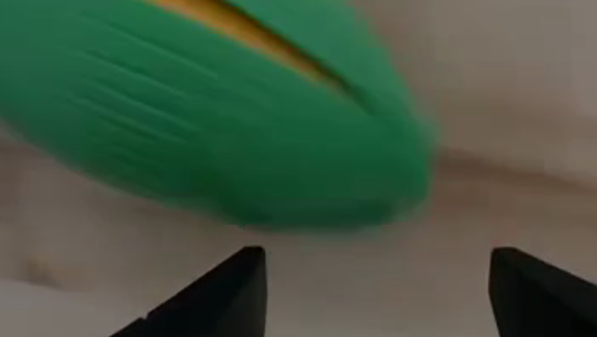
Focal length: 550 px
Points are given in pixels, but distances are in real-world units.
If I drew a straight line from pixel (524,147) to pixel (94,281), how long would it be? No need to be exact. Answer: 11 centimetres.
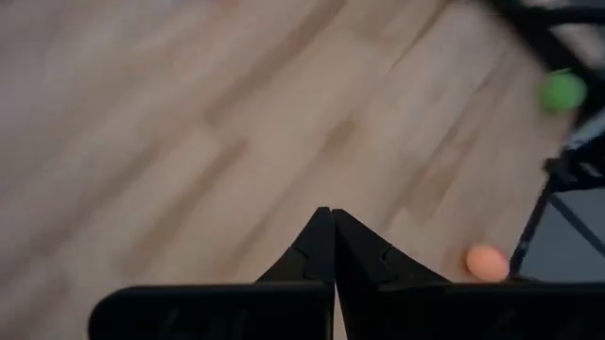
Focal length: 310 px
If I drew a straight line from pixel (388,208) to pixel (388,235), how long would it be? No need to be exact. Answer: 4 centimetres.
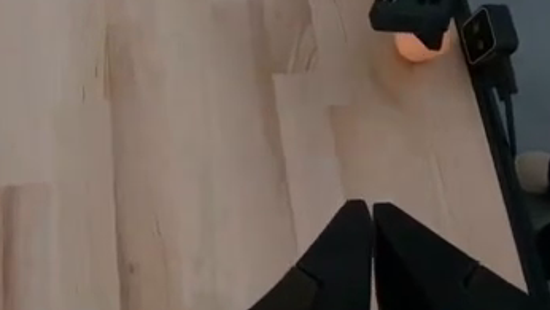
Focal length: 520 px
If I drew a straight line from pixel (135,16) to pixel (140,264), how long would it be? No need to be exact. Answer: 22 centimetres.
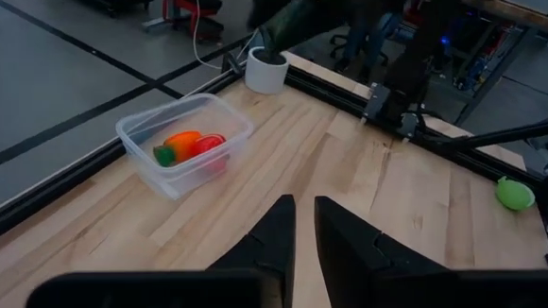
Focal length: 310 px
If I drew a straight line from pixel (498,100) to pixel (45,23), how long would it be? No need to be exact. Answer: 443 centimetres.
